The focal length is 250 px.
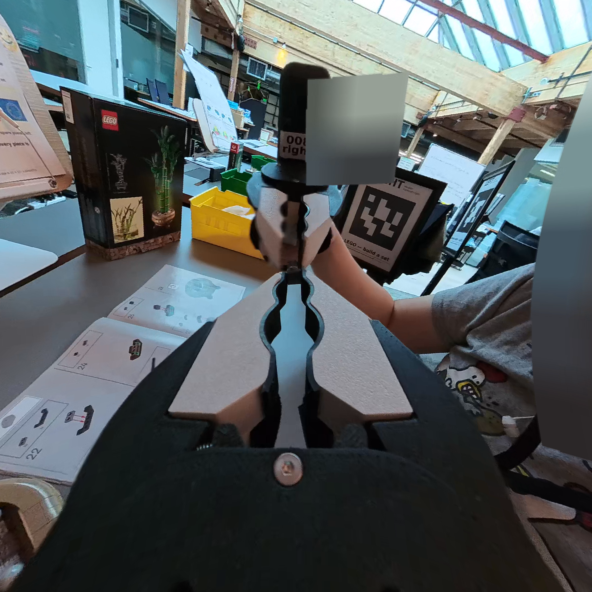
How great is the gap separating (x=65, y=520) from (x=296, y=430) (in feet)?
1.01

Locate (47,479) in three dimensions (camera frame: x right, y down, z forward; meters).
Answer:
(-0.216, 0.160, 0.216)

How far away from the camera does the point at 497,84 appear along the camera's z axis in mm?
4974

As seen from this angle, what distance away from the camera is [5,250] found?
1.355 feet

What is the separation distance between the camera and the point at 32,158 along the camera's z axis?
352 mm

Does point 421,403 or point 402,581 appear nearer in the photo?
point 402,581

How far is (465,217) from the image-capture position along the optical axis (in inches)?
37.16

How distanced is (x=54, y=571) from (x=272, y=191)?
24.0cm

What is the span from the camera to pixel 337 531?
4.2 cm

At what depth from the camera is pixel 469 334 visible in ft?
1.14

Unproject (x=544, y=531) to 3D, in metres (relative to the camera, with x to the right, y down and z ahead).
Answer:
(0.224, 0.212, 0.223)

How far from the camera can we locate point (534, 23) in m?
4.54

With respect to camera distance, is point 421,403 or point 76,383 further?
point 76,383

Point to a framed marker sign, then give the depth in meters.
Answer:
[384,217], 0.751 meters

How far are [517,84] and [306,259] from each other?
7.76 metres

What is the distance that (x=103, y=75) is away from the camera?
4.90 m

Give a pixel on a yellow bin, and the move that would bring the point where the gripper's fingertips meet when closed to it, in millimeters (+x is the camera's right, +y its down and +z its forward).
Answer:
(221,224), offset (-191, -169, 487)

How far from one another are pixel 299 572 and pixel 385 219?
808 mm

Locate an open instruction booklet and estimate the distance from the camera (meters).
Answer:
(96, 368), 0.304 meters

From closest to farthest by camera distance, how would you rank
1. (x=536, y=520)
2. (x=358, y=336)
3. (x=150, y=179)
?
(x=358, y=336) < (x=536, y=520) < (x=150, y=179)
